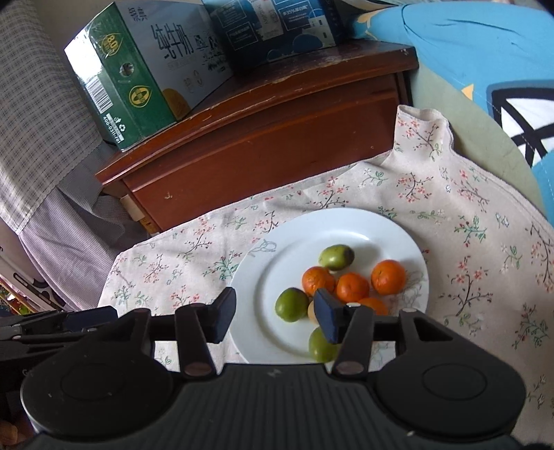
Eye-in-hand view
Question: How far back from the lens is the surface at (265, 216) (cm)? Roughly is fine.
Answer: 35

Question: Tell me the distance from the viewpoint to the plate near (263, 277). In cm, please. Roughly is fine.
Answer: 28

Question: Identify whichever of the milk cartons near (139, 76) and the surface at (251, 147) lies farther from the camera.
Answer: surface at (251, 147)

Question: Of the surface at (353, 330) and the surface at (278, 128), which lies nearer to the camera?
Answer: surface at (353, 330)

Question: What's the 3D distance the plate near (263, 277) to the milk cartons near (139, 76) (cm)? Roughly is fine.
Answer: 29

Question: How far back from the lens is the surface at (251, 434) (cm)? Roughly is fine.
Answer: 4

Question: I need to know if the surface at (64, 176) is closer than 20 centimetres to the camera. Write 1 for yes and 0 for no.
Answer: 0

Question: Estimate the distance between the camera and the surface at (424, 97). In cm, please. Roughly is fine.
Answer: 25

